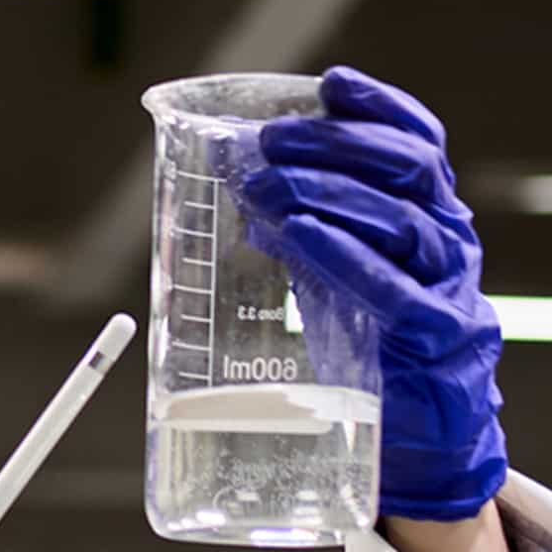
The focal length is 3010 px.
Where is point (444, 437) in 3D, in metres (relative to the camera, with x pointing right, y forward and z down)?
(0.10, 1.81, 0.10)

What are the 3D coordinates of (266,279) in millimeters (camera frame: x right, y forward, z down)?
(-6, 1693, 2)

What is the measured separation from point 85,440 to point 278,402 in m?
6.18

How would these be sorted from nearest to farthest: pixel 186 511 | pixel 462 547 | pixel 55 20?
pixel 186 511
pixel 462 547
pixel 55 20

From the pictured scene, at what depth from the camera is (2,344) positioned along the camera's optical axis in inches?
300

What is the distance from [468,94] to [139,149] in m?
0.82

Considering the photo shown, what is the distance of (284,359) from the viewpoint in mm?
1640

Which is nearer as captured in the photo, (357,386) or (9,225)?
(357,386)

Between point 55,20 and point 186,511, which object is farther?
point 55,20

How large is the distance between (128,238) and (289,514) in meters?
5.87

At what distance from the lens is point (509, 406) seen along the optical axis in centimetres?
793

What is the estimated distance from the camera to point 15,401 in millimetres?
7707

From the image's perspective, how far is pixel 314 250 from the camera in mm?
1645

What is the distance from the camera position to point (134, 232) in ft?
24.5

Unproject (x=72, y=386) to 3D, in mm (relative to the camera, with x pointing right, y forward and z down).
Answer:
(-110, 1635, 60)

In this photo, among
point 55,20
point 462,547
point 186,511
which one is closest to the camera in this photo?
point 186,511

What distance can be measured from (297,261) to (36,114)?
578 centimetres

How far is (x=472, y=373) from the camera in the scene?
1818mm

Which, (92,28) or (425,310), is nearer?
(425,310)

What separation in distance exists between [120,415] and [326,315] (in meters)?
6.07

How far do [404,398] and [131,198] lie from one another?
18.4 feet

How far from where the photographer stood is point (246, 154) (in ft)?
5.67

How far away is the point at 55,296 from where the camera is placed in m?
7.56
